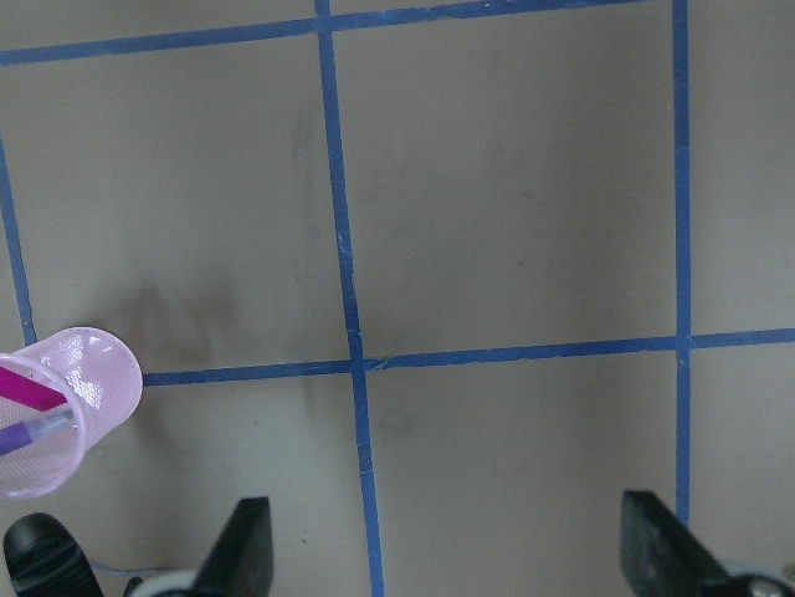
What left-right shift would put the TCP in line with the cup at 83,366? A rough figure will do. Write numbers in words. Left twenty-two centimetres
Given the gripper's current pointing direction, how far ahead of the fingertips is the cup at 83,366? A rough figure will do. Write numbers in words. Twenty-two centimetres
